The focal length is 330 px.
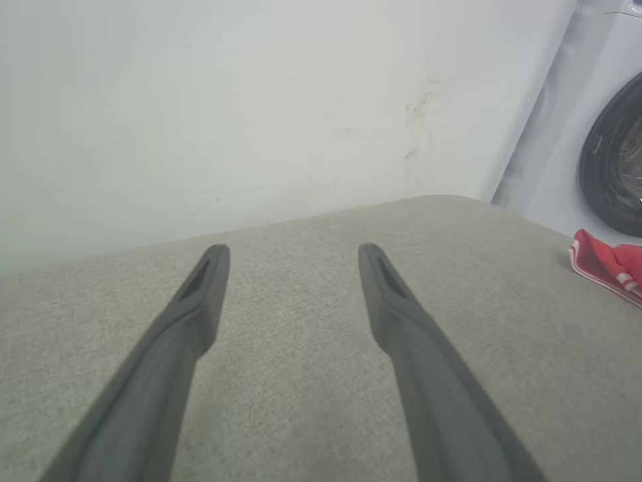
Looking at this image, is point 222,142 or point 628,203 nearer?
point 222,142

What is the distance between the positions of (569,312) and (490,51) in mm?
614

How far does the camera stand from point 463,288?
0.974 ft

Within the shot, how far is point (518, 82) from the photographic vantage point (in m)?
0.788

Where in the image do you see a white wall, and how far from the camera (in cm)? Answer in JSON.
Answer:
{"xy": [180, 114], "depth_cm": 39.1}

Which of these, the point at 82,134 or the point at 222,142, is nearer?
the point at 82,134

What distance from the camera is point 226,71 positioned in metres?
0.400

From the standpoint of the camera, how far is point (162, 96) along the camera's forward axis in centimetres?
37.0

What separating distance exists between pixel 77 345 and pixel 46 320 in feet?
0.118

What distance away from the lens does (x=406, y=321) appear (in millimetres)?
78

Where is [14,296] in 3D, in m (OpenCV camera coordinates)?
(-0.211, 0.039, 0.210)

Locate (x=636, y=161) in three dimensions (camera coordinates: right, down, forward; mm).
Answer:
(822, -208, 846)

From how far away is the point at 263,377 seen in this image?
7.17 inches

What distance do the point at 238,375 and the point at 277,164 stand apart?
1.268 ft

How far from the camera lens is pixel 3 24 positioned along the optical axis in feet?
0.854

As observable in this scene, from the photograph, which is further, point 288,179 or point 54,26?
point 288,179

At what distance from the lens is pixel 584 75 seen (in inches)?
29.74

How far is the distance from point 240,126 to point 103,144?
170mm
